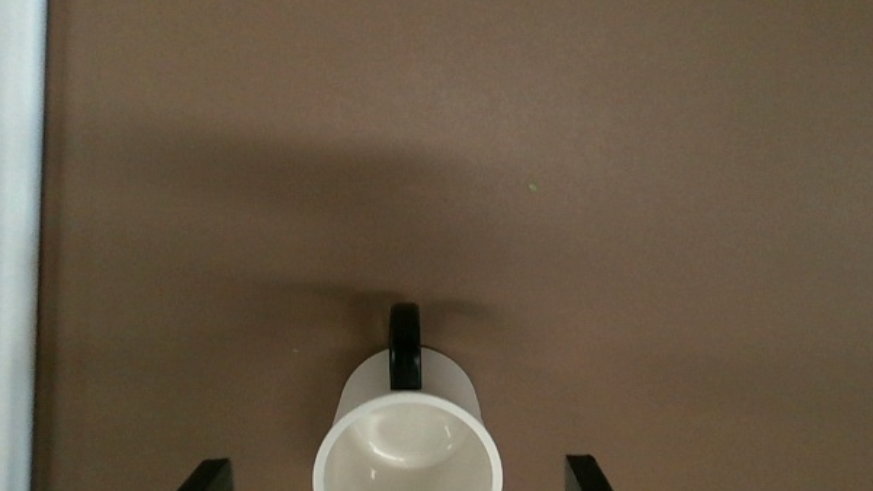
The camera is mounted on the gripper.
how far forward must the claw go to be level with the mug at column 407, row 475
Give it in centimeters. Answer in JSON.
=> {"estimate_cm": 18.5}
